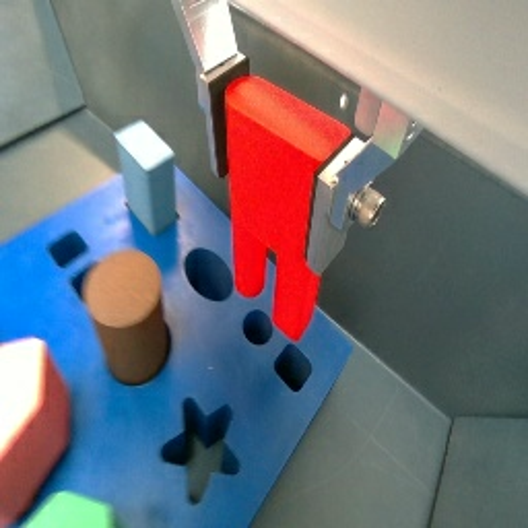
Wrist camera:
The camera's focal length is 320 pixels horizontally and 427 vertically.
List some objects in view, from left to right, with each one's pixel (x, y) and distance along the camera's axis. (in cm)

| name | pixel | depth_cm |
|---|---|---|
| pink block | [34, 397] | 14.2 |
| brown cylinder | [122, 298] | 17.3 |
| light blue rectangular block | [147, 163] | 22.8 |
| blue board with holes | [203, 444] | 23.2 |

